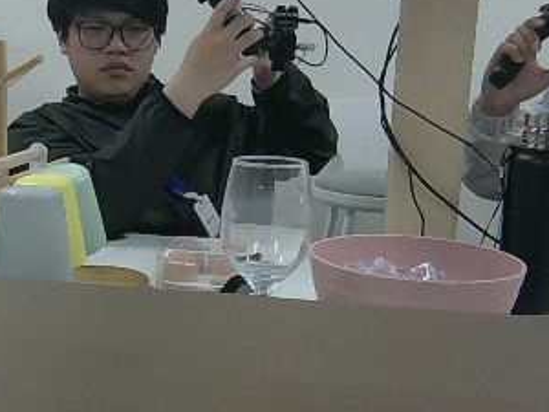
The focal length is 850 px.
- Of the two, the point at (x=172, y=304) and the point at (x=403, y=103), which one is farther back? Reply in plain English.
- From the camera's viewpoint, the farther of the point at (x=172, y=304) and the point at (x=403, y=103) is the point at (x=403, y=103).
- If you stretched a string from the point at (x=236, y=61) straight to the point at (x=467, y=4), how long would it be in centimeters? Roughly is fine. Reply in plain English.
- The distance separating the point at (x=236, y=61) and the point at (x=467, y=4) is roughly 33 centimetres.
- Tell me the distance from the viewpoint to the point at (x=236, y=61). Answer in centimeters. Roughly is fine. Reply in plain English.
- The point at (x=236, y=61) is at a depth of 128 centimetres.
- Please give distance of the point at (x=172, y=304) from the point at (x=403, y=103). Answer in centimeters. Roughly is fine. Reply in plain English.
- distance from the point at (x=172, y=304) to the point at (x=403, y=103) is roughly 68 centimetres
- how far away is the point at (x=103, y=339) from the camera in this shot
Answer in centimeters. Roughly is fine. Reply in plain English.
- The point at (x=103, y=339) appears at a camera distance of 52 centimetres.
- Please compare the point at (x=467, y=4) and the point at (x=110, y=323) and say which is nearer to the camera. Reply in plain English.
- In the depth comparison of the point at (x=467, y=4) and the point at (x=110, y=323), the closer one is the point at (x=110, y=323).
- quick q: the point at (x=238, y=127) under 110 centimetres from the cam?
- no
- What's the 3D distance the point at (x=238, y=127) to the point at (x=110, y=323) in centimeters? Roughly is fine. Reply in plain English.
- Taking depth into account, the point at (x=238, y=127) and the point at (x=110, y=323) are 95 centimetres apart.
